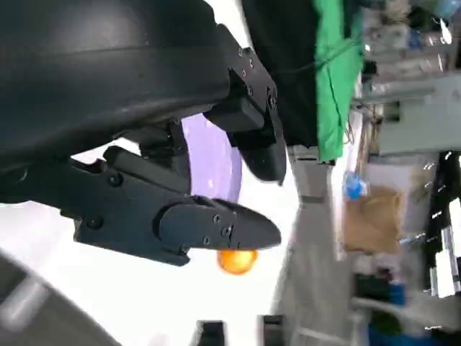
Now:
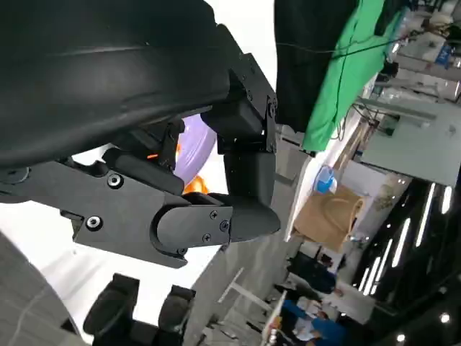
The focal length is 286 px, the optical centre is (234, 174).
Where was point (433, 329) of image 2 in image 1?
out of view
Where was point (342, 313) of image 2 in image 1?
[426, 327]
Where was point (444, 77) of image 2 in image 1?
[422, 56]
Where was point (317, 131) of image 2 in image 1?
[328, 139]
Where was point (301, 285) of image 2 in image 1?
[370, 308]
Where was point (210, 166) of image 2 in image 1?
[243, 199]
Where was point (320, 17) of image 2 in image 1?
[292, 39]
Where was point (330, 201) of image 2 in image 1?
[366, 205]
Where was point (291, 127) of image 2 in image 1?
[302, 145]
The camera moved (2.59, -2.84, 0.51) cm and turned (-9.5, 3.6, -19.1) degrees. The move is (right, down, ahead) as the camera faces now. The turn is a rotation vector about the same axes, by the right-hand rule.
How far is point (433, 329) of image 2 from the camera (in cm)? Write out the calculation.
Match in image 1: out of view, so can't triangulate
Estimated depth ≈ 372.2 cm
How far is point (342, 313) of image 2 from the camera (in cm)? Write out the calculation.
Match in image 1: (426, 327)
Lens distortion: small
Without the rotation = (426, 327) rotated by (9.5, -3.6, 19.1) degrees = (341, 312)
Parallax in x = 341 − 342 = -1 px, too small to triangulate
Estimated depth ≈ 515.5 cm
